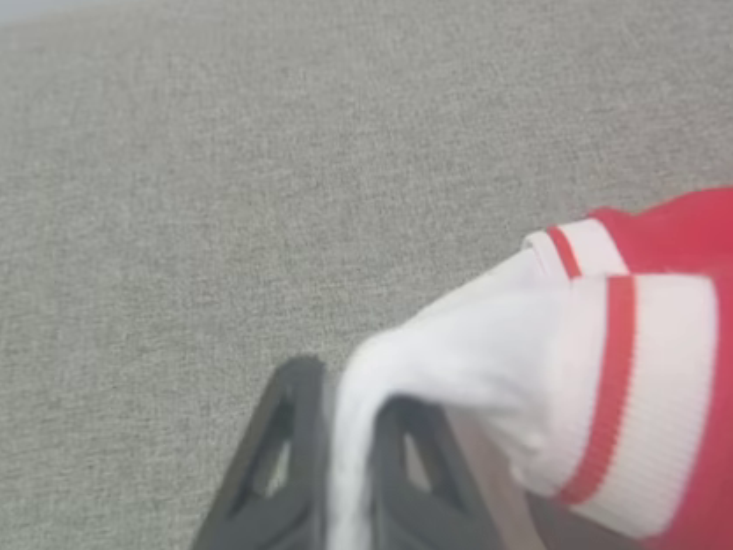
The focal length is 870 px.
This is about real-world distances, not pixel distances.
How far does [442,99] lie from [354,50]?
0.047m

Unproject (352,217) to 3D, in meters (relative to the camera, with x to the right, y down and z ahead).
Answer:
(-0.004, -0.017, 0.259)

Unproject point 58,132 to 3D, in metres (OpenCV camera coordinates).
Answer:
(-0.110, -0.051, 0.313)

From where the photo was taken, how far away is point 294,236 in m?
0.258

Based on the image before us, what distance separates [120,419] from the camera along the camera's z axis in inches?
8.84

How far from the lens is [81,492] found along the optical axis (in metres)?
0.213

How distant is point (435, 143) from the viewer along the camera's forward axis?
27.7 cm

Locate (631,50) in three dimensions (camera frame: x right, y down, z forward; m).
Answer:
(0.091, -0.077, 0.296)

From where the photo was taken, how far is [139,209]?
27.5cm

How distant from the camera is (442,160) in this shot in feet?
0.888

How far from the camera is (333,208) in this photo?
0.865 ft

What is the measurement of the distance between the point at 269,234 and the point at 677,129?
129 millimetres

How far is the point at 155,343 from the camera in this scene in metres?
0.239

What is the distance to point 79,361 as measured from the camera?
23.9 cm
